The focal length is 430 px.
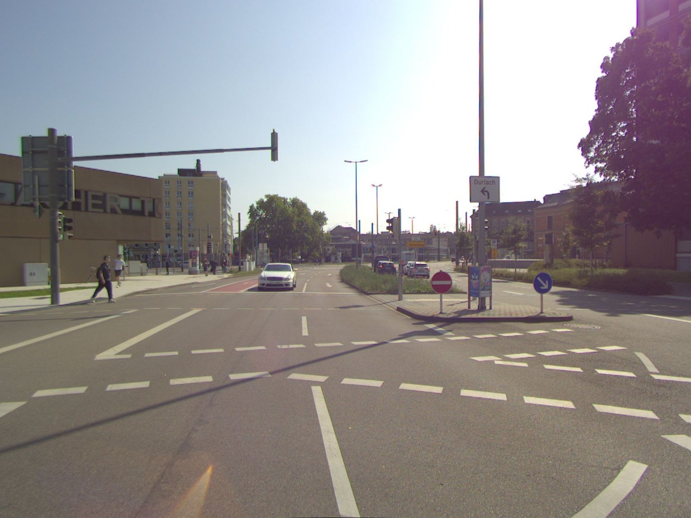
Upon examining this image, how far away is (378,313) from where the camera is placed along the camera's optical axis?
1184cm

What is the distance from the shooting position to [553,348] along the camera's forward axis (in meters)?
7.39

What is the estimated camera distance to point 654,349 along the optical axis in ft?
24.1

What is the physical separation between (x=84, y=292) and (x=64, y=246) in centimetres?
1135

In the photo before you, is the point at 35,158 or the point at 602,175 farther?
the point at 602,175

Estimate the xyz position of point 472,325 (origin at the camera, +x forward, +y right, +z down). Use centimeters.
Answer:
(980, 291, 146)

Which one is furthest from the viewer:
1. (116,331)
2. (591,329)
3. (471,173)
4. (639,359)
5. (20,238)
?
(20,238)

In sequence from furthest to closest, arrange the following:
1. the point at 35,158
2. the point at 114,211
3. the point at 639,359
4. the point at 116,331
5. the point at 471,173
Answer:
the point at 114,211 > the point at 35,158 > the point at 471,173 > the point at 116,331 > the point at 639,359

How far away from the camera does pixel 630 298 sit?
56.6 feet

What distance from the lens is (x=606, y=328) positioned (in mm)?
9427

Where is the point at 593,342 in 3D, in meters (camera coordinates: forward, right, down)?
(8.01, 4.65, 1.50)

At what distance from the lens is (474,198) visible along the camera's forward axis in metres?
12.6

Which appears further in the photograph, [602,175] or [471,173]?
[602,175]

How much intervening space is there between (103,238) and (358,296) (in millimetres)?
21524

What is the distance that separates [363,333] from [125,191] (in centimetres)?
2840

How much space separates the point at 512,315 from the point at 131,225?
1129 inches

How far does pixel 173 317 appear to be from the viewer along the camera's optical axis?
418 inches

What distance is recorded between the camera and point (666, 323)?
10.4 meters

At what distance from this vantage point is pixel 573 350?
7.30 metres

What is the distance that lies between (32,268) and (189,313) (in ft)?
66.7

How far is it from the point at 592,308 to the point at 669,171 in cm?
1548

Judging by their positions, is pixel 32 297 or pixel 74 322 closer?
pixel 74 322

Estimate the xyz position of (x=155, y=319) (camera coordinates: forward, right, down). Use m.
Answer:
(10.03, -4.50, 1.39)
